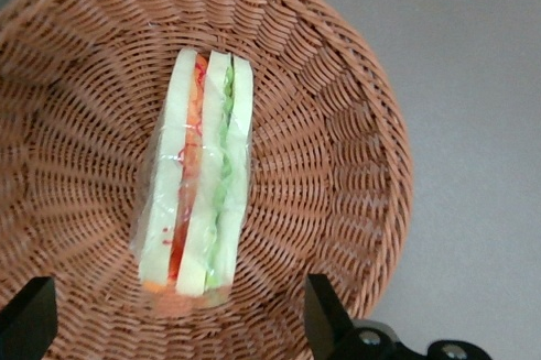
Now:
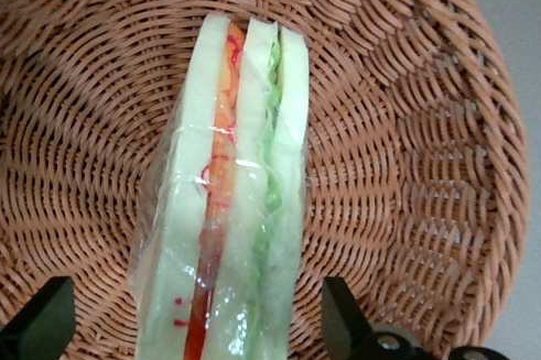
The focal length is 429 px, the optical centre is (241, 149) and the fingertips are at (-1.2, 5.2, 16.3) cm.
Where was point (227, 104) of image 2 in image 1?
[195, 109]
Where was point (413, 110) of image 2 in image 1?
[334, 111]
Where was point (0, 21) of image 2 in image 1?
[33, 59]
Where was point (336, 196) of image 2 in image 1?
[282, 178]
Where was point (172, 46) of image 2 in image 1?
[157, 72]
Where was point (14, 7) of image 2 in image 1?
[44, 49]
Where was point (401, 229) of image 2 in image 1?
[334, 202]
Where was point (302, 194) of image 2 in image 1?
[247, 167]
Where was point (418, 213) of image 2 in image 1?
[344, 188]
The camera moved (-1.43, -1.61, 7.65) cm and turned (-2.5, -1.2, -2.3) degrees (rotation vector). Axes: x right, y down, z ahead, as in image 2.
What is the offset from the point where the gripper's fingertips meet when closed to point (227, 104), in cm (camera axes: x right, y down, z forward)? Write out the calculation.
Match in image 1: (195, 109)
Lens distortion: small
Without the rotation = (195, 109) rotated by (2.5, 1.2, 2.3) degrees = (206, 88)
Disparity in x = 206 − 227 = -21 px
Pixels from centre = 206 − 241 = -35 px
Depth = (focal length × move right − pixels from centre × move ahead) ÷ disparity = (429 × (-1.43) − (-35) × 7.65) ÷ (-21) = (-613.47 − (-267.75)) ÷ (-21) = -345.72 ÷ (-21) = 16.5 cm
Right of the camera = (x − centre x) × depth ÷ focal length = (227 − 241) × 16.5 ÷ 429 = -0.5 cm
Down from the camera = (y − centre y) × depth ÷ focal length = (104 − 149) × 16.5 ÷ 429 = -1.7 cm
From the fingertips = (right, down, depth) − fingertips = (-0.5, -1.7, 16.5) − (-1.2, 5.2, 16.3) = (0.7, -6.9, 0.2) cm
Between the fingers? no
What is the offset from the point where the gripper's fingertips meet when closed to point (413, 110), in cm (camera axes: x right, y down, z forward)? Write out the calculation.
Match in image 1: (334, 111)
Lens distortion: small
Without the rotation = (334, 111) rotated by (2.5, 1.2, 2.3) degrees = (346, 96)
Disparity in x = 346 − 413 = -67 px
Pixels from centre = 346 − 241 = 105 px
Depth = (focal length × move right − pixels from centre × move ahead) ÷ disparity = (429 × (-1.43) − 105 × 7.65) ÷ (-67) = (-613.47 − 803.25) ÷ (-67) = -1416.72 ÷ (-67) = 21.1 cm
Right of the camera = (x − centre x) × depth ÷ focal length = (413 − 241) × 21.1 ÷ 429 = 8.5 cm
Down from the camera = (y − centre y) × depth ÷ focal length = (110 − 149) × 21.1 ÷ 429 = -1.9 cm
From the fingertips = (right, down, depth) − fingertips = (8.5, -1.9, 21.1) − (-1.2, 5.2, 16.3) = (9.7, -7.1, 4.8) cm
Between the fingers? no
